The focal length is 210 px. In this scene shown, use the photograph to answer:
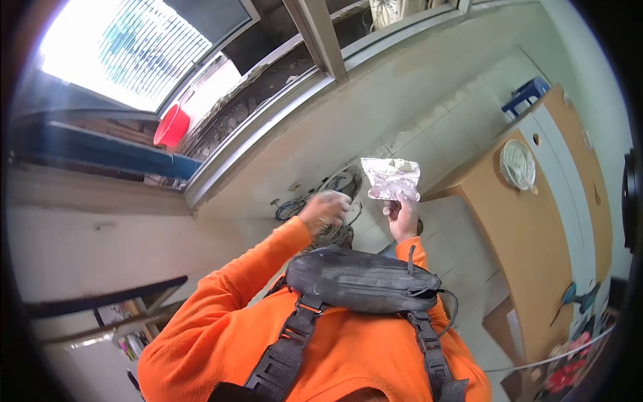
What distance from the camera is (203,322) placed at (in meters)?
0.189

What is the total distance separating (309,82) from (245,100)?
1.363 m

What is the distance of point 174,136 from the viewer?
1553 millimetres

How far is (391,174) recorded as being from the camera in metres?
0.522

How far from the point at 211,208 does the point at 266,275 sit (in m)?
0.450

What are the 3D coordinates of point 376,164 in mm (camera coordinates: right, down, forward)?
(142, -95, 534)

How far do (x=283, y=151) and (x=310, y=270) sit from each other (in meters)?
0.574

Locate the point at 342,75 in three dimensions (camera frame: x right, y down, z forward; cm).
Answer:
(5.8, -38.8, 55.4)

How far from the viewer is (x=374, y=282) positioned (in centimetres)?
26.4

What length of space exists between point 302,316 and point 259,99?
6.120 feet

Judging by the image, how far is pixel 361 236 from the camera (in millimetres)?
1280

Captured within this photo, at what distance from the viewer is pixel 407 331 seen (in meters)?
0.220

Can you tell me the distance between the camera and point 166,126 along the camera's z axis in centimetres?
159.9

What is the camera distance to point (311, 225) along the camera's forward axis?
43.0 centimetres

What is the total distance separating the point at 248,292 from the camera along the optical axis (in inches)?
13.40

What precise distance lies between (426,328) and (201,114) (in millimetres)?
2509

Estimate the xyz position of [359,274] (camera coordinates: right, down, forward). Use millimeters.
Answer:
(49, 102, 270)
